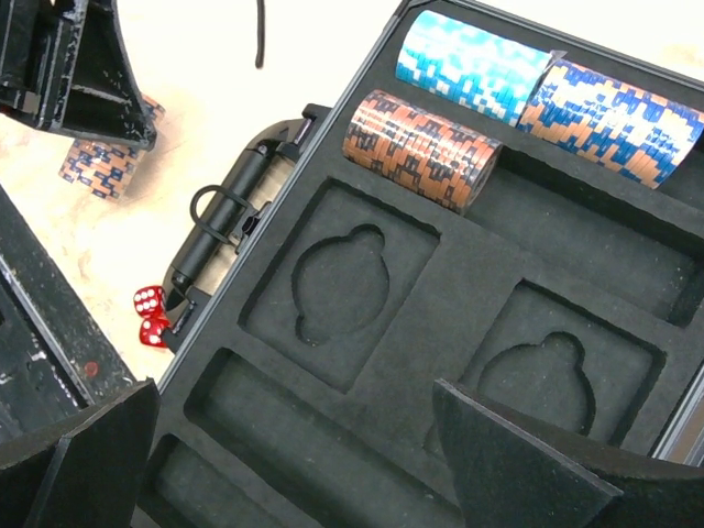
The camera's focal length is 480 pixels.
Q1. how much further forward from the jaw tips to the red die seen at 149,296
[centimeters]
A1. about 13 centimeters

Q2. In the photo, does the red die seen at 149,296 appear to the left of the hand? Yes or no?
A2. yes

